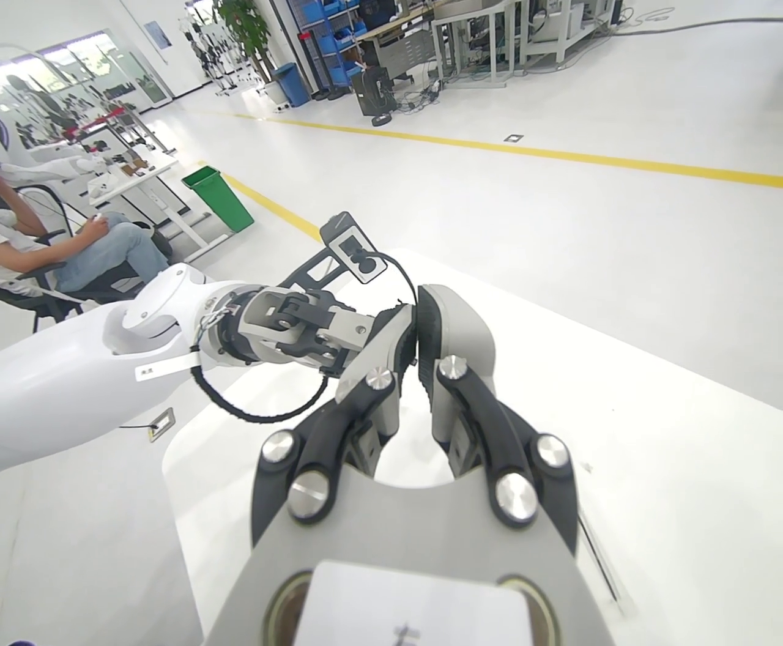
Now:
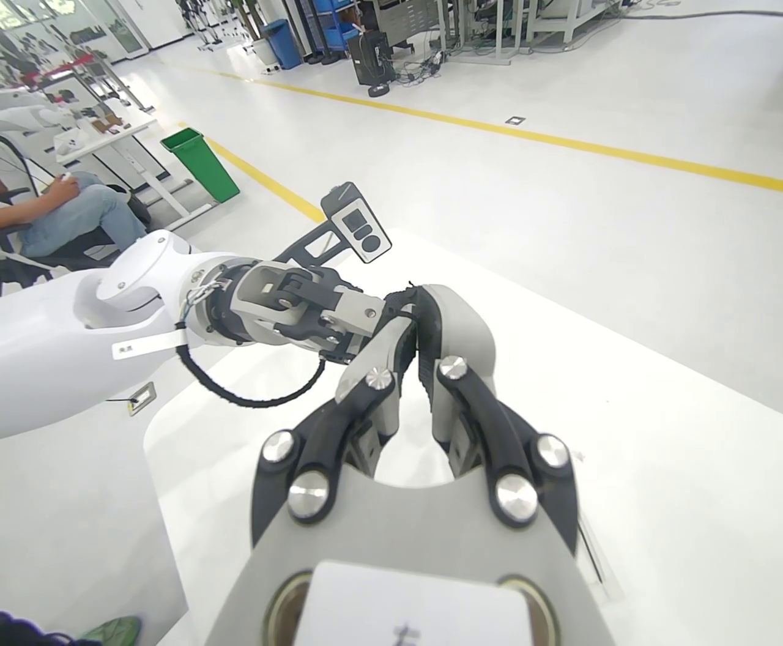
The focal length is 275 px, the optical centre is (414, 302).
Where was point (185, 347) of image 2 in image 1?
[198, 368]
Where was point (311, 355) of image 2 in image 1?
[314, 373]
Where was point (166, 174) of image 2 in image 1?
[187, 209]
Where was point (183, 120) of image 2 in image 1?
[202, 159]
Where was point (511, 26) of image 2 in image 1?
[504, 52]
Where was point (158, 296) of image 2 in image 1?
[176, 323]
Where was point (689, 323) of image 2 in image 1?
[706, 327]
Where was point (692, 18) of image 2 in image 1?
[682, 28]
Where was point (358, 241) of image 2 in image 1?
[355, 264]
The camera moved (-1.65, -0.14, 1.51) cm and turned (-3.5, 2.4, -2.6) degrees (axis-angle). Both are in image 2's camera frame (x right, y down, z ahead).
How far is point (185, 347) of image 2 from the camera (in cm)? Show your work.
Same point in image 1: (198, 368)
Lens distortion: small
With the camera's turn undone = (198, 368) rotated by (3.5, -2.4, 2.6) degrees = (179, 342)
Disparity in x = 179 − 185 = -6 px, too small to triangulate
Depth ≈ 18.0 cm
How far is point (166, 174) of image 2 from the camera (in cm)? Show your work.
Same point in image 1: (187, 209)
Lens distortion: small
With the camera's turn undone = (187, 209) rotated by (3.5, -2.4, 2.6) degrees = (166, 175)
Disparity in y = 175 − 174 = 1 px, too small to triangulate
Depth ≈ 288.0 cm
